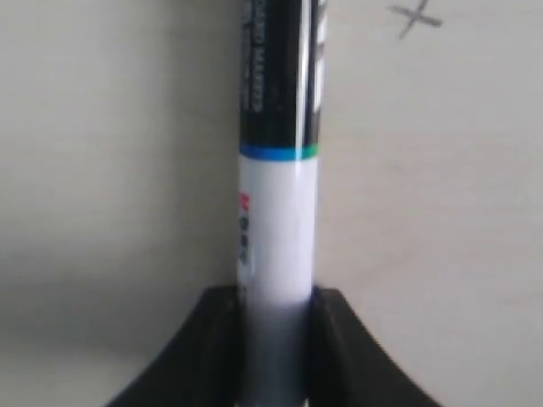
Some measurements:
The real-world distance between pixel column 359, row 326 and pixel column 332, row 278 is approximately 22 mm.
In camera coordinates, the small pen-drawn cross at column 414, row 15 has a depth of 103 mm.
The marker at column 280, row 161 lies at roughly 94 mm from the camera.
Seen from the camera, of pixel column 153, row 150 and pixel column 276, row 52 the further one is pixel column 153, row 150.
